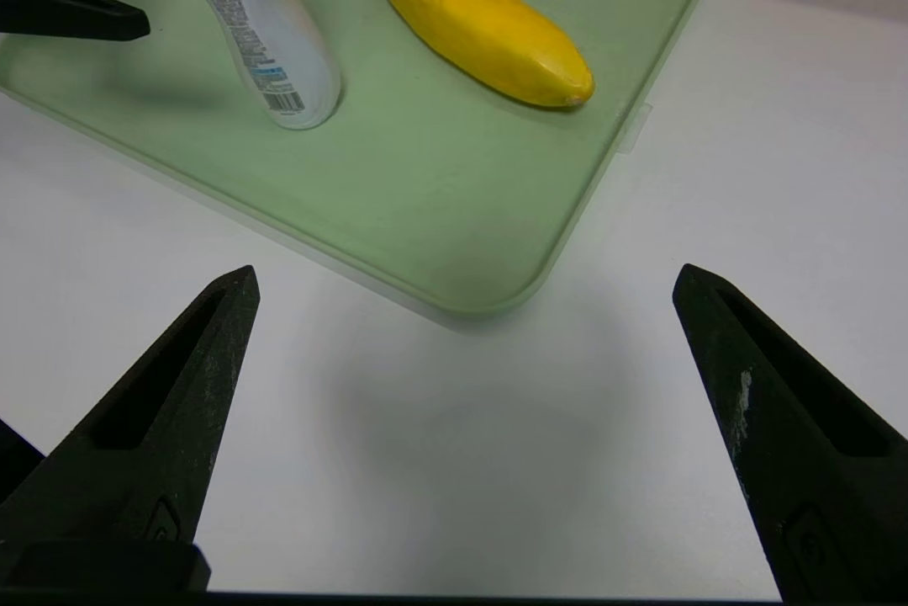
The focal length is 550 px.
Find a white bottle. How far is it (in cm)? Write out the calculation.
Location: (287, 68)
Edges: (239, 73), (321, 37)
Size in pixels = √((321 - 239)² + (73 - 37)²) = 90 px
Physical size ≈ 4.2 cm
Depth = focal length × physical size / size in pixels = 550 × 4.2 / 90 = 25.7 cm
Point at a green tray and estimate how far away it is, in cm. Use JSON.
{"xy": [433, 188], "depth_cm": 26.0}
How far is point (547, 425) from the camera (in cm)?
21.4
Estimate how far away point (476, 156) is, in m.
0.262
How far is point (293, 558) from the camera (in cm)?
21.4
